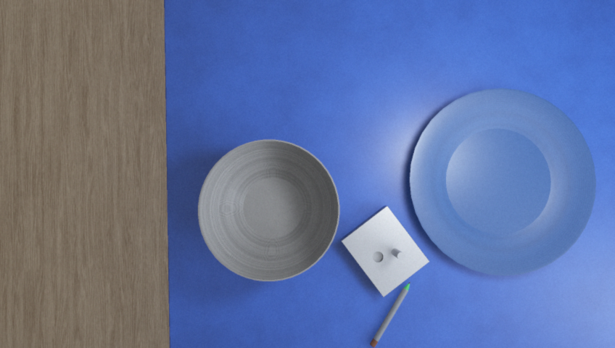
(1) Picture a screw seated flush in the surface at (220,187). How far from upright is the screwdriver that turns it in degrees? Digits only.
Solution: 57
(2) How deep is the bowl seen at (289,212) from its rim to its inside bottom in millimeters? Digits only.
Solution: 69
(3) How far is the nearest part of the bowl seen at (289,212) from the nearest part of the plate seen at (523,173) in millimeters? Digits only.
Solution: 116
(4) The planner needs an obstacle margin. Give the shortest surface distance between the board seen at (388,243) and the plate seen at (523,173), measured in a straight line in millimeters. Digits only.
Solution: 20
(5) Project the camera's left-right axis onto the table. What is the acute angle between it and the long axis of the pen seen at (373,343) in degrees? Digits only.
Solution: 58
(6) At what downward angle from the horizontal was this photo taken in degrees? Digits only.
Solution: 87
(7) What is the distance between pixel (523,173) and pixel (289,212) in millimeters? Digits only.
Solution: 341
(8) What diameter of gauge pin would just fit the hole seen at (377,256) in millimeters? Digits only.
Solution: 15
